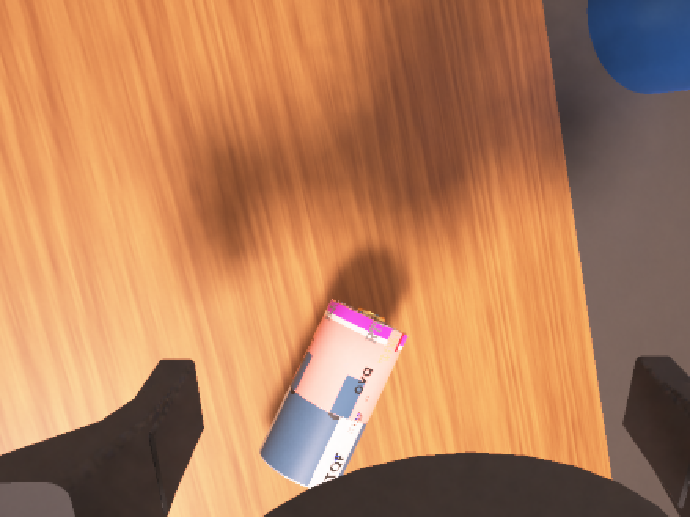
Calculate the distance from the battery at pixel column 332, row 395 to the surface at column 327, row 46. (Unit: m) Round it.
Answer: 0.11
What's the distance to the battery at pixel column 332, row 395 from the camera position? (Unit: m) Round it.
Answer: 0.15
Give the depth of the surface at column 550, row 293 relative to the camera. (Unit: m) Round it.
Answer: 0.20
